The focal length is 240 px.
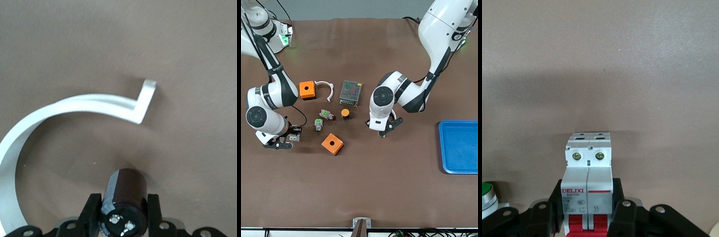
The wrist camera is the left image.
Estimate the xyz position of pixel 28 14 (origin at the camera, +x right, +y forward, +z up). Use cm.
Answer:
(-6.2, 17.2, 7.2)

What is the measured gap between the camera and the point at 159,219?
0.123 m

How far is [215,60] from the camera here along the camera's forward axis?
0.515 ft

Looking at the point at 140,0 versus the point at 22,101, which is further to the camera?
the point at 22,101

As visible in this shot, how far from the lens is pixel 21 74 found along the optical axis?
181 millimetres

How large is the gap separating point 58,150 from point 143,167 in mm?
67

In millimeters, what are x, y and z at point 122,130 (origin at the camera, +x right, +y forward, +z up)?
(3, 177, -9)

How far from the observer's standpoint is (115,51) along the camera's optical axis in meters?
0.167

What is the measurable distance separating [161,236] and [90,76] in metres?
0.115

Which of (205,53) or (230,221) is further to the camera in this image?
(230,221)

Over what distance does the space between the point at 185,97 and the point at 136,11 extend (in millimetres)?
67

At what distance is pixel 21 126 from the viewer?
0.528 ft

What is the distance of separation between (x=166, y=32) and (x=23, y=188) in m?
0.165

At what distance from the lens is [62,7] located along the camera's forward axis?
0.167 metres

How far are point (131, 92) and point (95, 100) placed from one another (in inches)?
1.13

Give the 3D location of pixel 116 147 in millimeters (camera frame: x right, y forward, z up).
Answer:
(-2, 180, -22)

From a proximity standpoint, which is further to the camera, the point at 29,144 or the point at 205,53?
the point at 29,144

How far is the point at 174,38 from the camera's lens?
0.159 m

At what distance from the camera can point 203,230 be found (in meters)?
0.107

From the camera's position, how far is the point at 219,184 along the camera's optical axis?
0.568ft

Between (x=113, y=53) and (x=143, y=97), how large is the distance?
0.045m
